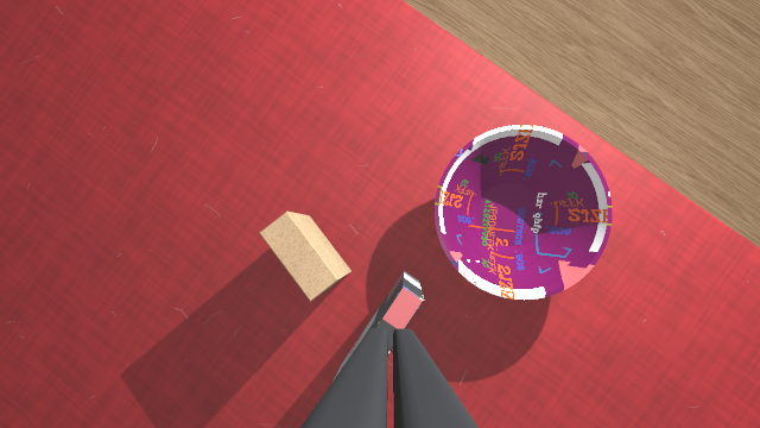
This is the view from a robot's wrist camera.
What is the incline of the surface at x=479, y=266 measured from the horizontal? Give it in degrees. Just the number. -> 52
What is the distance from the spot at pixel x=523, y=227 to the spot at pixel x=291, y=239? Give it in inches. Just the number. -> 8.2
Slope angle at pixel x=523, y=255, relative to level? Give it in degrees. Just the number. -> 47
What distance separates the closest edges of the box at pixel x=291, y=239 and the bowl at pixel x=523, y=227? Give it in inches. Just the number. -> 3.3
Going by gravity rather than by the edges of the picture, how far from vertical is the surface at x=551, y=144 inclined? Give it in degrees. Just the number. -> 33
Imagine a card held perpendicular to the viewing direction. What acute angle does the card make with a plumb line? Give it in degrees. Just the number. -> 86
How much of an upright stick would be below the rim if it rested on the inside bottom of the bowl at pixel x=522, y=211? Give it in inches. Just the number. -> 1.9
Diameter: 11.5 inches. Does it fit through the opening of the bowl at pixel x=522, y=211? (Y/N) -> N
